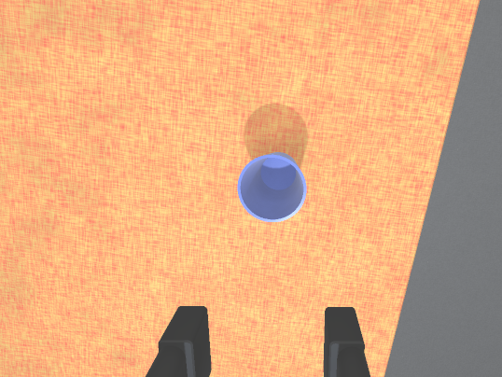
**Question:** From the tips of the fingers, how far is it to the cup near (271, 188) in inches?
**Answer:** 15

